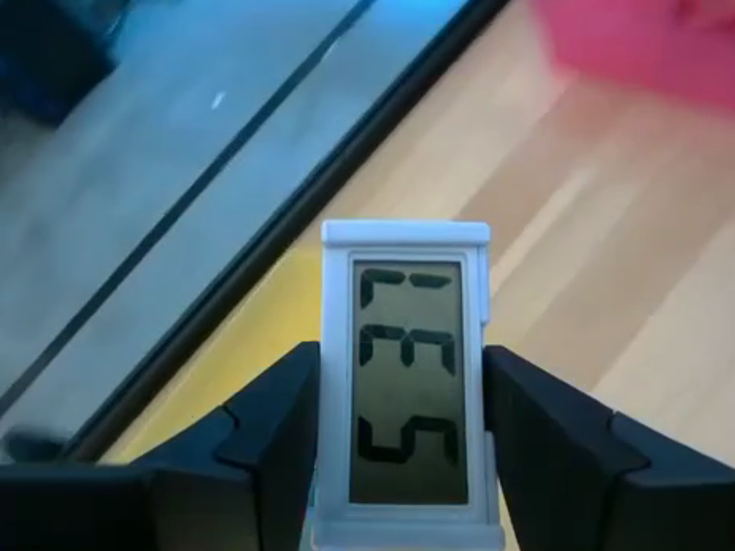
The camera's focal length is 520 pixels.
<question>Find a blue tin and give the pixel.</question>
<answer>I can't see the blue tin here.</answer>
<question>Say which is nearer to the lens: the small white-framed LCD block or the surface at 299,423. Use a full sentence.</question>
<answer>Between the small white-framed LCD block and the surface at 299,423, the one that comes first in depth is the surface at 299,423.</answer>
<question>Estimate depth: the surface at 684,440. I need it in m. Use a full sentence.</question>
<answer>The camera is separated from the surface at 684,440 by 0.266 m.</answer>
